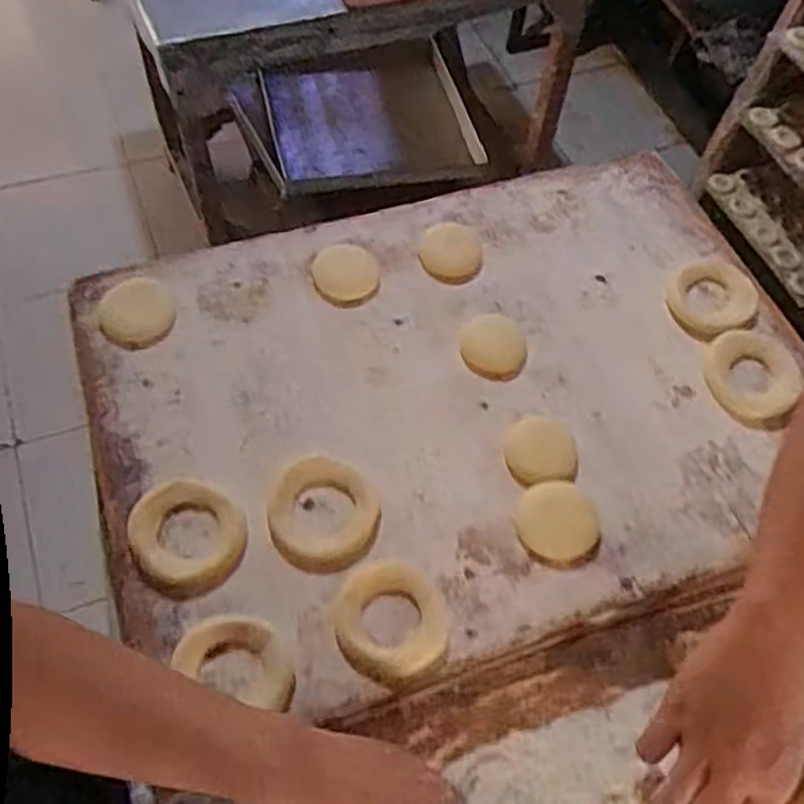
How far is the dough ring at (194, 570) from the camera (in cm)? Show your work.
Opposite edges: (126, 536), (248, 536)
Physical size ≈ 9.0 cm
Size in pixels = 248 − 126 = 122 px
Focal length ≈ 760 px
Distance from the camera = focal length × physical size / size in pixels = 760 × 9.0 / 122 = 56.1 cm
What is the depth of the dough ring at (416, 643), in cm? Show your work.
Opposite edges: (391, 560), (391, 688)
Physical size ≈ 9.0 cm
Size in pixels = 688 − 560 = 128 px
Distance from the camera = focal length × physical size / size in pixels = 760 × 9.0 / 128 = 53.4 cm
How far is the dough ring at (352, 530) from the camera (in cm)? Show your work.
Opposite edges: (323, 455), (323, 574)
Physical size ≈ 9.0 cm
Size in pixels = 574 − 455 = 119 px
Distance from the camera = focal length × physical size / size in pixels = 760 × 9.0 / 119 = 57.5 cm
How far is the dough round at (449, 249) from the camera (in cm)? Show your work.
Opposite edges: (417, 253), (482, 253)
Physical size ≈ 6.2 cm
Size in pixels = 482 − 417 = 65 px
Distance from the camera = focal length × physical size / size in pixels = 760 × 6.2 / 65 = 72.5 cm
